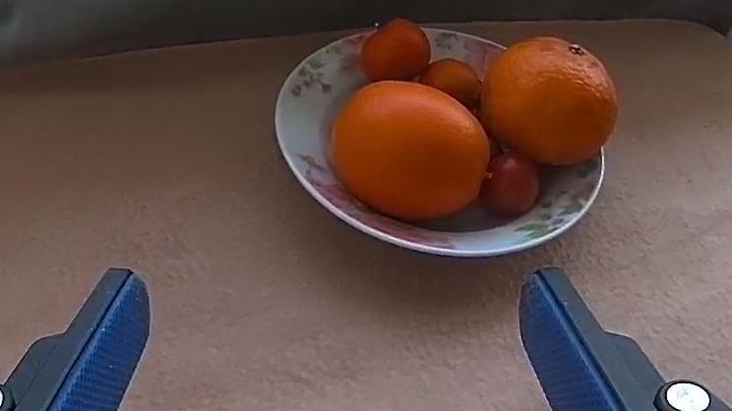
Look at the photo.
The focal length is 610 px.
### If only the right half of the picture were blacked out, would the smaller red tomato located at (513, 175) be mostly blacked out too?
yes

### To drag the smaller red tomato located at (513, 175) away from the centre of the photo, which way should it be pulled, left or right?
right

